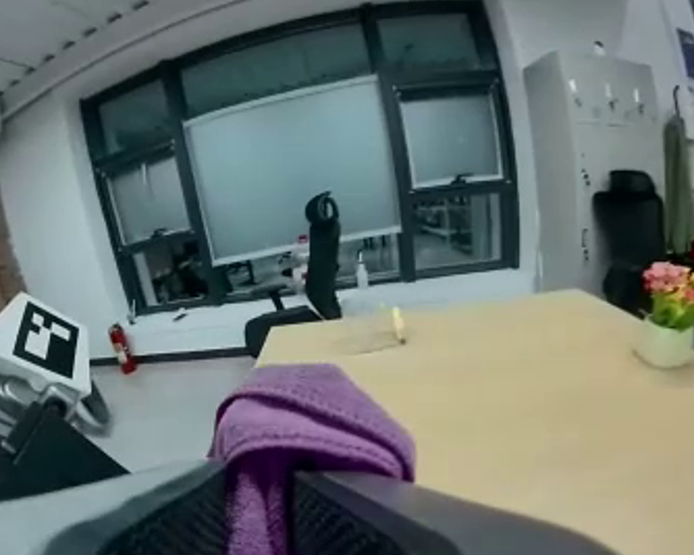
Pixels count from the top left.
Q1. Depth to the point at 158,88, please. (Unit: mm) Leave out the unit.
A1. 2166

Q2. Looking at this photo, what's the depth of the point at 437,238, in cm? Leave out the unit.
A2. 263.0

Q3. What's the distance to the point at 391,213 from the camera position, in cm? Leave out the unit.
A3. 251.9

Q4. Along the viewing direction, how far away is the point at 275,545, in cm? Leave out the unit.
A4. 8.2

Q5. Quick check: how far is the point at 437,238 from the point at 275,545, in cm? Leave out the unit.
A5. 268.8

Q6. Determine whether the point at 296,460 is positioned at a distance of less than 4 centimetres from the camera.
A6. No.

